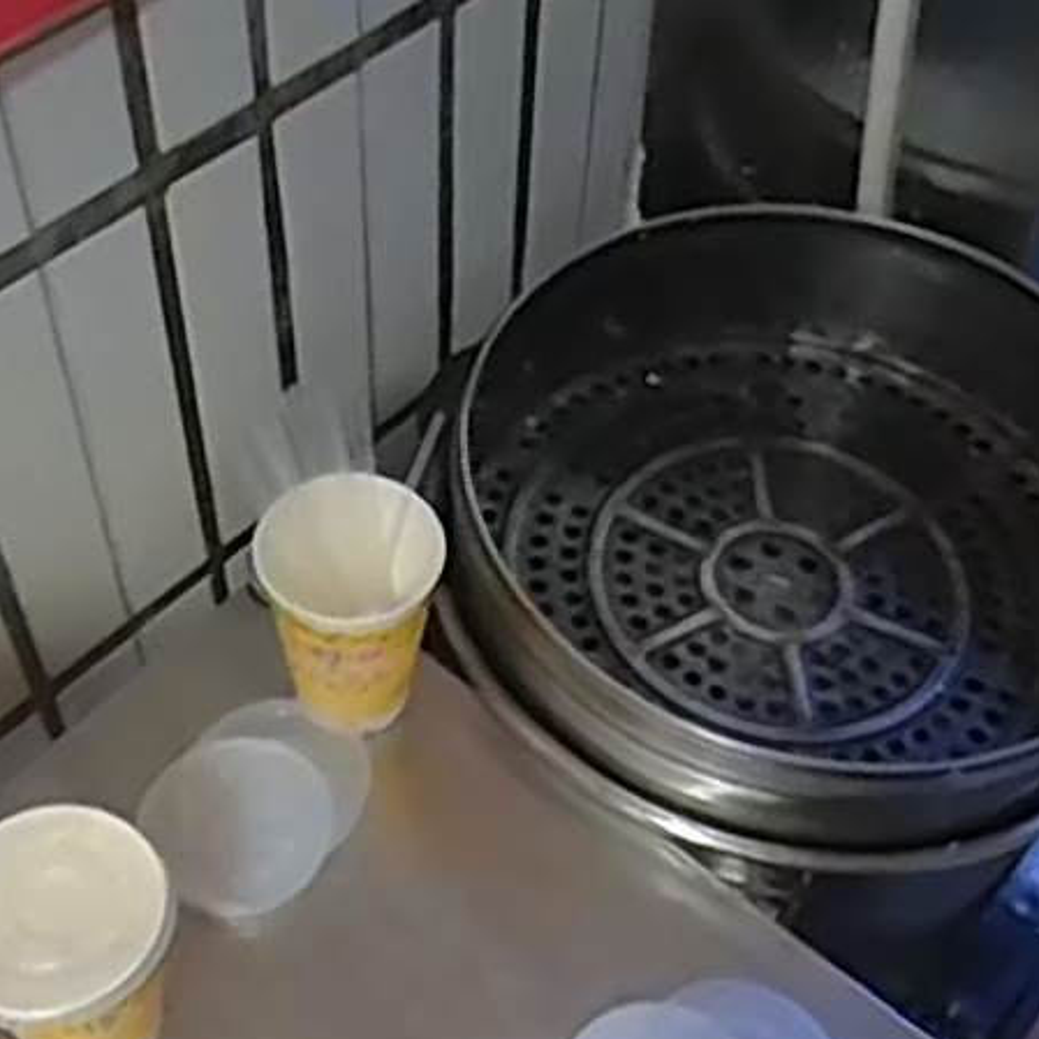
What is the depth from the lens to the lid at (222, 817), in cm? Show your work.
Edge pixels: (136, 821), (334, 821)
Actual size across the line of sight ≈ 8.4 cm
Size in the image = 334 - 136 = 198 px
Focal length ≈ 1530 px
Distance = focal length · actual size / size in the image = 1530 · 8.4 / 198 = 64.9 cm
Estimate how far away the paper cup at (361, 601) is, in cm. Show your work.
Edge pixels: (348, 470), (348, 732)
Actual size across the line of sight ≈ 11.4 cm
Size in the image = 732 - 470 = 262 px
Distance = focal length · actual size / size in the image = 1530 · 11.4 / 262 = 66.6 cm
